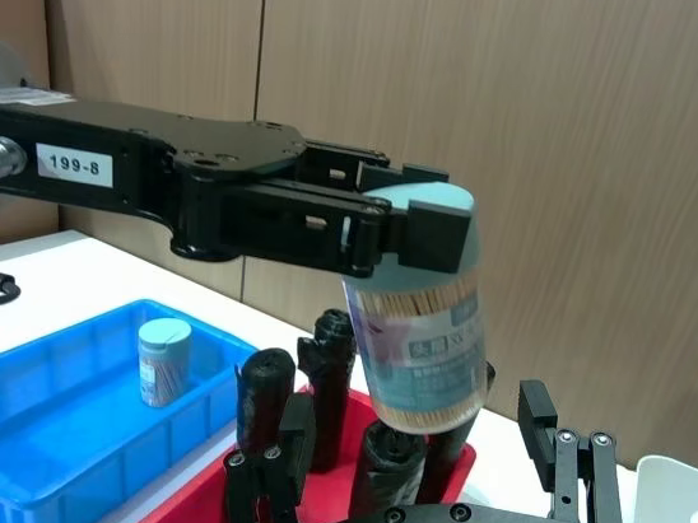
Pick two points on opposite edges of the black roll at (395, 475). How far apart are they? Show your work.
True size: about 3.9 cm
Opposite edges: (357, 467), (419, 481)
Size in the image = sqrt((419 - 357)^2 + (481 - 467)^2) = 64 px
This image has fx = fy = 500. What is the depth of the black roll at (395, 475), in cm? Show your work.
Depth = focal length * true size / size in the image = 500 * 3.9 / 64 = 30.5 cm
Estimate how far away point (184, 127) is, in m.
0.158
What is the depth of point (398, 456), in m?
0.307
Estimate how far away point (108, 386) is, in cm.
53.6
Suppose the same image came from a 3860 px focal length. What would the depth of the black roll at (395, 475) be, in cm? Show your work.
Depth = focal length * true size / size in the image = 3860 * 3.9 / 64 = 235.2 cm
